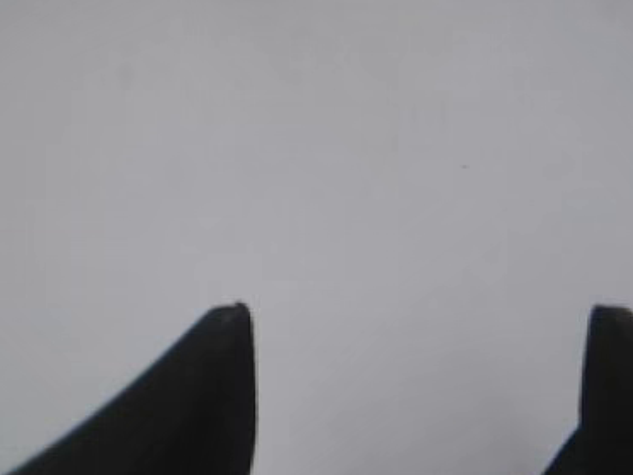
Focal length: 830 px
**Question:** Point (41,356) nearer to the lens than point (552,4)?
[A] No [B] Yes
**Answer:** B

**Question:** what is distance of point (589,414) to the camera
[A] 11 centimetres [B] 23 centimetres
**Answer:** A

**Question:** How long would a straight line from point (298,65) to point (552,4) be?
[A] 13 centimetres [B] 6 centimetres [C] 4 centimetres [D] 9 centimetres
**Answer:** A

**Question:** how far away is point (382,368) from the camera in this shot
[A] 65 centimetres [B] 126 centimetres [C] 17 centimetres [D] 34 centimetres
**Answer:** D

